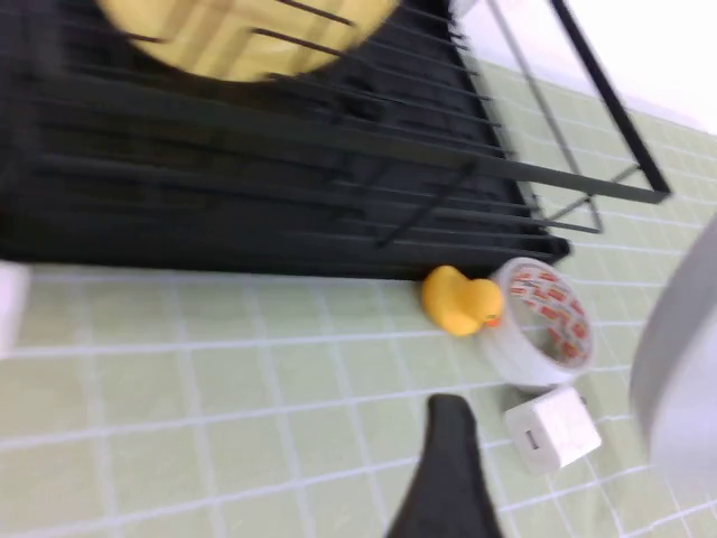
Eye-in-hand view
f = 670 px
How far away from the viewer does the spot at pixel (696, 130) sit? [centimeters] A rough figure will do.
Approximately 98 cm.

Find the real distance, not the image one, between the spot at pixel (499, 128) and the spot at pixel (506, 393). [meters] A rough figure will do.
Roughly 0.26 m in a straight line.

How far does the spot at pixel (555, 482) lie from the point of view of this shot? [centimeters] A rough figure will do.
I'd estimate 46 cm.

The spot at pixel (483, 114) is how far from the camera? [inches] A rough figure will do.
The camera is 24 in from the spot at pixel (483, 114).

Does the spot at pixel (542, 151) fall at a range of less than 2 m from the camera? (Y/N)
Y

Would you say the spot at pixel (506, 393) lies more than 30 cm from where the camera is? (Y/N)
Y

